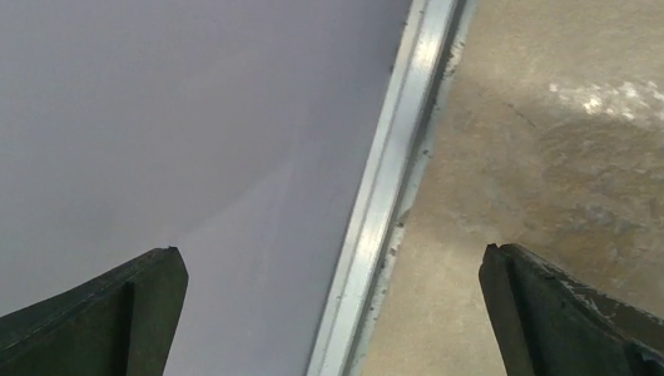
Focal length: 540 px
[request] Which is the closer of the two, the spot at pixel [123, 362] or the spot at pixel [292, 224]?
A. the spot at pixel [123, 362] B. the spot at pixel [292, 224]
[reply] A. the spot at pixel [123, 362]
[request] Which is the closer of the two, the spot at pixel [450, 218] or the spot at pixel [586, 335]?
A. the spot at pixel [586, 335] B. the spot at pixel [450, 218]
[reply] A. the spot at pixel [586, 335]
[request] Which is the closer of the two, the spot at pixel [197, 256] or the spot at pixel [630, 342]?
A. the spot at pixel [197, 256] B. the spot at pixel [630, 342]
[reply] B. the spot at pixel [630, 342]
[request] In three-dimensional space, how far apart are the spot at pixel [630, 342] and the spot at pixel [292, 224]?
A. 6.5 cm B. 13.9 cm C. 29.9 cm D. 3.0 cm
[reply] B. 13.9 cm
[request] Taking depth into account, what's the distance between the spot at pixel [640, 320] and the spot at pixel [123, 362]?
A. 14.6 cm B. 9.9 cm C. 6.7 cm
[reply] B. 9.9 cm
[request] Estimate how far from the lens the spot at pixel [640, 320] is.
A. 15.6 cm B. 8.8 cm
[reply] B. 8.8 cm
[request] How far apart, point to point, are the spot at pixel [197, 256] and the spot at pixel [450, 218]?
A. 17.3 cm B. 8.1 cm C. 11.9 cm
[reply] B. 8.1 cm
